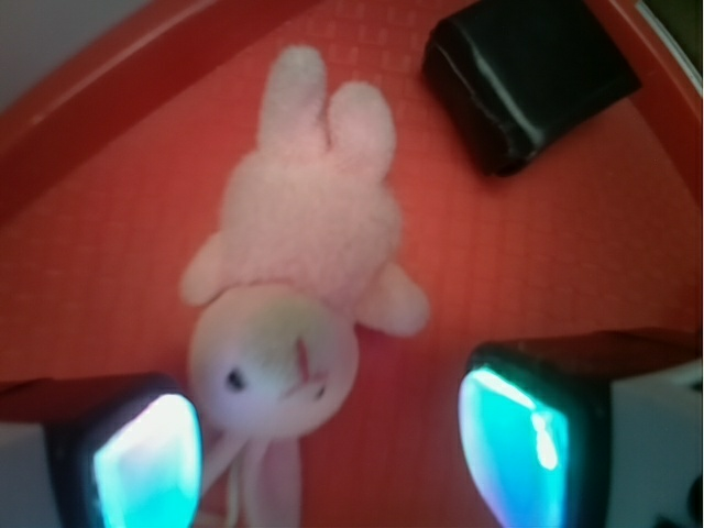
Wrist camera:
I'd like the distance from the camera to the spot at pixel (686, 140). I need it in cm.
That's 10.1 centimetres.
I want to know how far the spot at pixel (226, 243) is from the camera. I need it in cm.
7.3 centimetres.
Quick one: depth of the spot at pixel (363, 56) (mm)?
About 103 millimetres from the camera.
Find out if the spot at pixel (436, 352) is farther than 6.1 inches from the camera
no
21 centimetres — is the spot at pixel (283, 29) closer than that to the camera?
yes
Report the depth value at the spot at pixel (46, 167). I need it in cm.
Its depth is about 9.3 centimetres.
